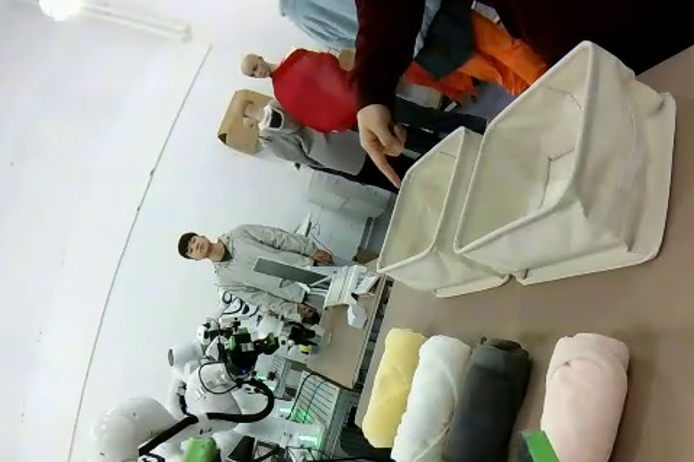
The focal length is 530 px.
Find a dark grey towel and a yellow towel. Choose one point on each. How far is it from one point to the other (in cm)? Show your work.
Dark grey towel: pixel (496, 381), depth ≈ 62.9 cm
Yellow towel: pixel (402, 342), depth ≈ 98.3 cm
Difference in the image plane ≈ 10.4 cm
Depth difference = 98.3 − 62.9 = 35.4 cm
Distance = √(difference in the image plane² + depth difference²) = √(10.4² + 35.4²) = 36.9 cm
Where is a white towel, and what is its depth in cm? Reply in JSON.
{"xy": [422, 432], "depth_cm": 77.1}
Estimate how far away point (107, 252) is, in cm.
418.5
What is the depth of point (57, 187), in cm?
400.2
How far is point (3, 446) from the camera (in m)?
3.785
